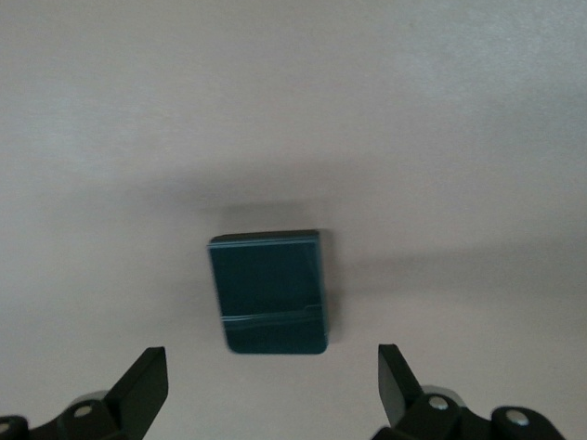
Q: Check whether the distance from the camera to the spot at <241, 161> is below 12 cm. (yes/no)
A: No
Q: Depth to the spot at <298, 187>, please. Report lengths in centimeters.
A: 22.3 cm
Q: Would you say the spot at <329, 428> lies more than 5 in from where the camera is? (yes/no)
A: Yes
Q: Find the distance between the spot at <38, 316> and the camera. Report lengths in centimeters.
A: 28.3 cm
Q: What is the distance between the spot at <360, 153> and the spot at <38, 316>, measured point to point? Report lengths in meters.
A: 0.277 m
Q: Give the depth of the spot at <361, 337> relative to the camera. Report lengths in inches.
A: 9.6 in
